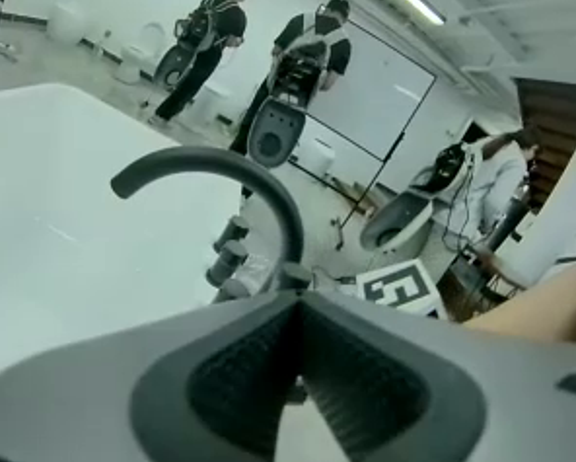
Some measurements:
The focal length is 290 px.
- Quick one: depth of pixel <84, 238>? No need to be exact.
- It's roughly 35 inches from the lens.
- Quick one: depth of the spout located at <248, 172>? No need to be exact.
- It's roughly 10 inches from the lens.
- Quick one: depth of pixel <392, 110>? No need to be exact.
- It's roughly 86 inches from the lens.
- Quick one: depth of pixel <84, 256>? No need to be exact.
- It's roughly 35 inches from the lens.
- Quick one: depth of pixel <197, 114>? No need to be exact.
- It's roughly 121 inches from the lens.
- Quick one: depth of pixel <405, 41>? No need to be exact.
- It's roughly 132 inches from the lens.
